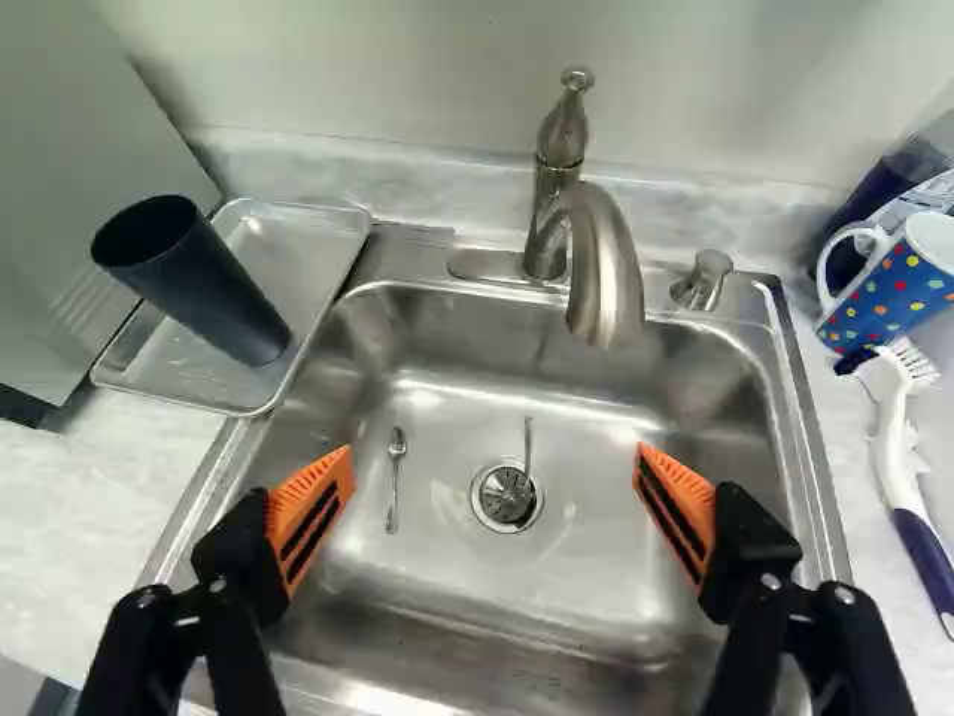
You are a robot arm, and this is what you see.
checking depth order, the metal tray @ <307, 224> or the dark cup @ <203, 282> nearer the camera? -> dark cup
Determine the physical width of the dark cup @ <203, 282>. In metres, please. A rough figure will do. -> 0.08
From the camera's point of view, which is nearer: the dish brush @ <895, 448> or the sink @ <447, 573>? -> dish brush
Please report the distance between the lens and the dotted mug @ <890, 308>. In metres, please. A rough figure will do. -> 0.34
